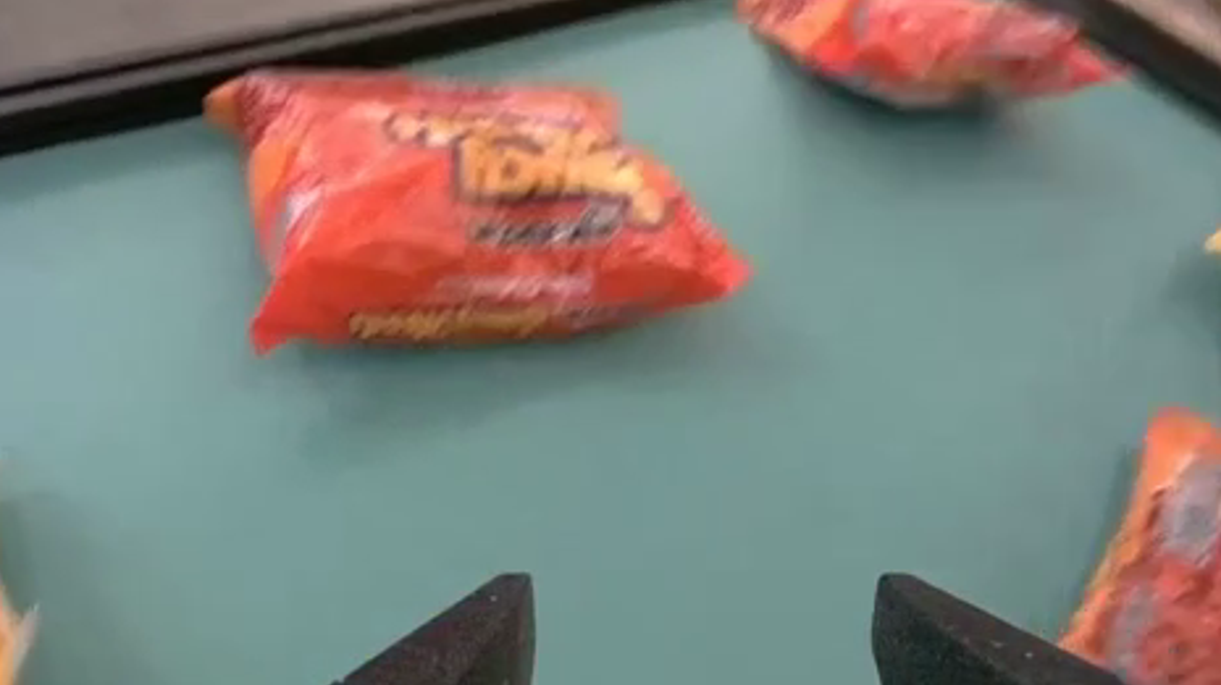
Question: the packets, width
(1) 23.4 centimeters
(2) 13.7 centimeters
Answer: 2

